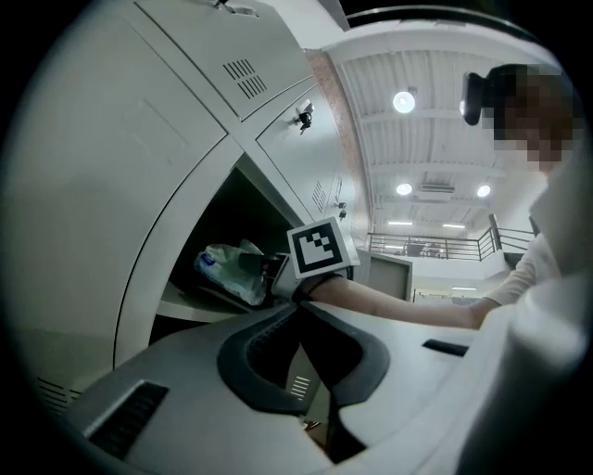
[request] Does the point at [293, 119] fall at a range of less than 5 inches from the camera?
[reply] No.
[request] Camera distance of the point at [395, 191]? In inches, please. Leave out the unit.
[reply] 171.7
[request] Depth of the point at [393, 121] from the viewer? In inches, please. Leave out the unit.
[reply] 100.8
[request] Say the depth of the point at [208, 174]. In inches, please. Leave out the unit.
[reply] 5.0
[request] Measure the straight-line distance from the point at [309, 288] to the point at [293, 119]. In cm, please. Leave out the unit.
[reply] 31.5
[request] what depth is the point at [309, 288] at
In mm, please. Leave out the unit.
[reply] 167
